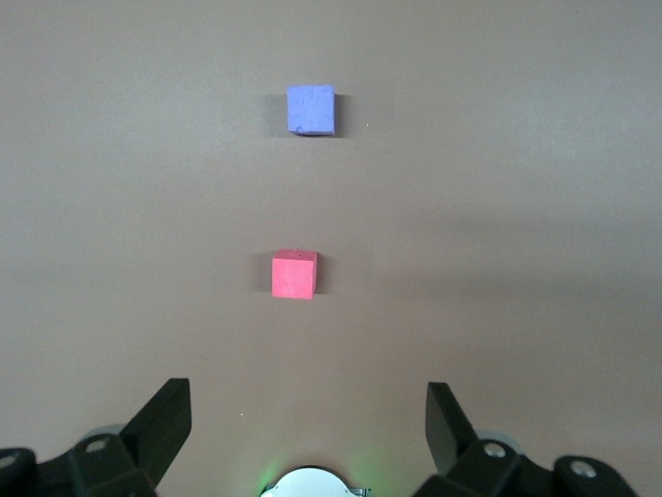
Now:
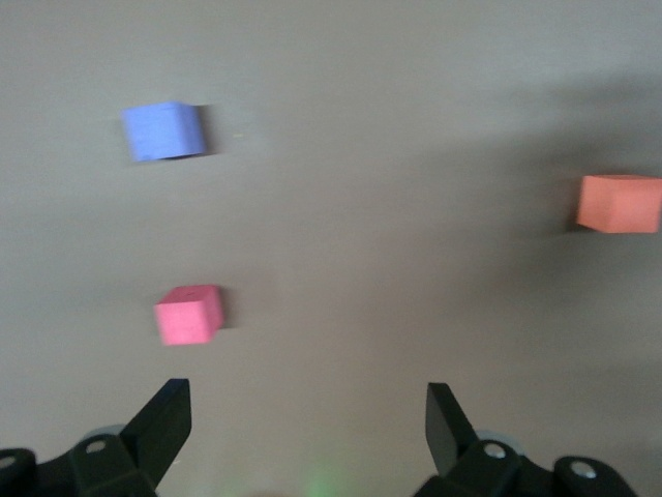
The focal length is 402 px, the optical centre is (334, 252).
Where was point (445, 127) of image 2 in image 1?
[542, 146]
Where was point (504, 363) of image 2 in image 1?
[556, 361]
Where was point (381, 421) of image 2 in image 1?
hidden
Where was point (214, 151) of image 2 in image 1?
[344, 135]
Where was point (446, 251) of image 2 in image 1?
[524, 252]
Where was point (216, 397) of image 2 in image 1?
[293, 357]
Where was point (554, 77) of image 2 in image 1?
[640, 118]
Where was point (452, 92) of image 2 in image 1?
[553, 118]
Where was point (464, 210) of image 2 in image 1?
[546, 219]
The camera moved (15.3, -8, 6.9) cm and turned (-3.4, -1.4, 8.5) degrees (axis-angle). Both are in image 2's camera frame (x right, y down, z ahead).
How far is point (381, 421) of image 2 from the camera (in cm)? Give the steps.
Match in image 1: hidden, so can't triangulate
Depth ≈ 61.8 cm
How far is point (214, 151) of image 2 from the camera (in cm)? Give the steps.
Match in image 1: (344, 135)
Lens distortion: small
With the camera's turn undone = (344, 135) rotated by (3.4, 1.4, -8.5) degrees = (335, 108)
Parallax in x = 335 − 214 = 121 px
Pixels from centre = 335 − 334 = 1 px
Depth = (focal length × move right − pixels from centre × move ahead) / parallax = (402 × 15.3 − 1 × 6.9) / 121 = (6150.6 − 6.9) / 121 = 6143.7 / 121 = 50.8 cm
